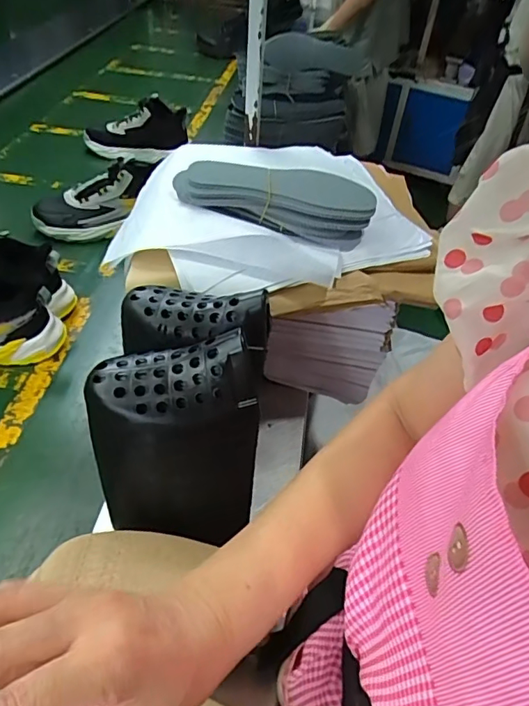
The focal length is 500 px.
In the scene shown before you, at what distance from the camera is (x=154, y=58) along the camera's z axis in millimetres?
2139

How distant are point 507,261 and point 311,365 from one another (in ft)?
1.630

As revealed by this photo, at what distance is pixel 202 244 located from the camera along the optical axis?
1.950ft

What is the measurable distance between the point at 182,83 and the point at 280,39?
0.675 m

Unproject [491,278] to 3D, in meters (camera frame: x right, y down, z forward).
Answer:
(0.110, -0.036, 0.241)

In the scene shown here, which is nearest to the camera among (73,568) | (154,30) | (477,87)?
(73,568)

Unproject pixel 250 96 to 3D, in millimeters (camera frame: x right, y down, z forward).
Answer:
(-24, -427, 828)

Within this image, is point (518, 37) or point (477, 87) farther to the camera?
point (477, 87)

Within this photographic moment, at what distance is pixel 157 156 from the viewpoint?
4.166ft

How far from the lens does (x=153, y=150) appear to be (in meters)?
1.270

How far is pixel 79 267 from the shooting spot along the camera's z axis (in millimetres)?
971

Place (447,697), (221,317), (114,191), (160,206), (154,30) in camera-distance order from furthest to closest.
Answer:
1. (154,30)
2. (114,191)
3. (160,206)
4. (221,317)
5. (447,697)

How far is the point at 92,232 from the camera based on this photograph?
1.023 metres

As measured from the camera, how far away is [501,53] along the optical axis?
1.853 meters

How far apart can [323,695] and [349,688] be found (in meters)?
0.029

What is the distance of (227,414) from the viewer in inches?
17.81

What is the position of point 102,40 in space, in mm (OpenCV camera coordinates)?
(-647, -1251, 1990)

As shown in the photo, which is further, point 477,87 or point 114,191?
point 477,87

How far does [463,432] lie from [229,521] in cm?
37.2

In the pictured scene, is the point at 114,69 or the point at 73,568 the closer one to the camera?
the point at 73,568

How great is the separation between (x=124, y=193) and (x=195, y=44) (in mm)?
1432

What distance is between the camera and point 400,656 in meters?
0.234

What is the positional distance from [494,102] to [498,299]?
6.628 ft
